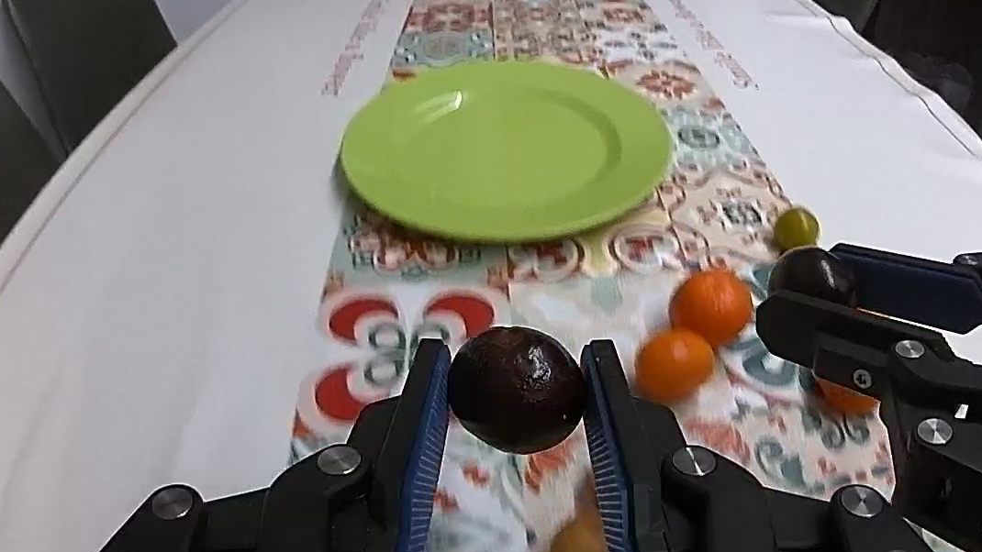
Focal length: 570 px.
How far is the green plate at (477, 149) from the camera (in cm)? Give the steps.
True span ≈ 21.3 cm
Opposite edges: (340, 151), (670, 151)
Span in pixels = 670 - 340 = 330 px
Distance = focal length × true span / span in pixels = 570 × 21.3 / 330 = 36.8 cm
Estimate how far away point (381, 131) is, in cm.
38.3
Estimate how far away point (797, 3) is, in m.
0.714
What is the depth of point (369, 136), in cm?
37.4
